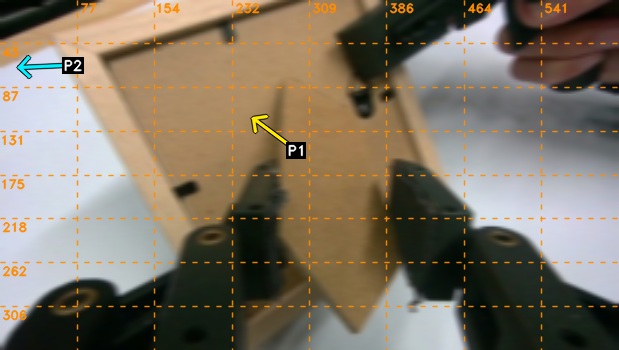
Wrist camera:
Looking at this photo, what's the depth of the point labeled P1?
Approx. 12.1 cm
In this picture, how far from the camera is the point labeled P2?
Approx. 25.9 cm
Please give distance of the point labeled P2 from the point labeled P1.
Approx. 26.6 cm
